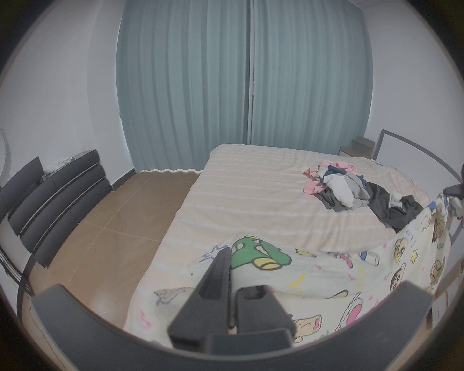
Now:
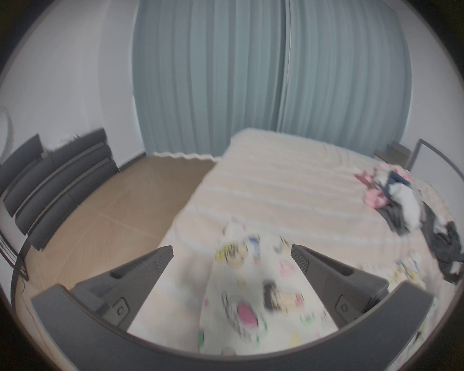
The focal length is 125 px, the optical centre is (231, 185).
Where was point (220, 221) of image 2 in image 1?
[202, 209]
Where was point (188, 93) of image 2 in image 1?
[169, 115]
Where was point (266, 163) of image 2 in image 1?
[232, 173]
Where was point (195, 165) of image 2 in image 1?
[180, 178]
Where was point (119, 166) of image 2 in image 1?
[112, 184]
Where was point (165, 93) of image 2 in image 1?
[149, 116]
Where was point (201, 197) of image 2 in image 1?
[190, 199]
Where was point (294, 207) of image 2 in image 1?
[245, 198]
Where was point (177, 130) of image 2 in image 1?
[162, 148]
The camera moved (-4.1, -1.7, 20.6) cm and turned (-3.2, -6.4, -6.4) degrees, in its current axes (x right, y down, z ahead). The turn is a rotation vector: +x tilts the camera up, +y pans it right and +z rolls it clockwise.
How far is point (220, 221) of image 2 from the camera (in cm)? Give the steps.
Same point in image 1: (202, 209)
Lens distortion: small
Corrected for the turn = (202, 209) rotated by (3.2, 6.4, 6.4) degrees = (215, 199)
Shift in y = 199 − 221 = -22 px
Pixels from centre = 199 − 185 = 14 px
Depth = (focal length × move down − pixels from centre × move ahead) / shift = (125 × (-1.7) − 14 × 20.6) / (-22) = (-212.5 − 288.4) / (-22) = -500.9 / (-22) = 22.8 cm
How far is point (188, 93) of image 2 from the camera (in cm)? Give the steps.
Same point in image 1: (169, 115)
Lens distortion: too large to triangulate
Depth by eye ≈ 104.2 cm
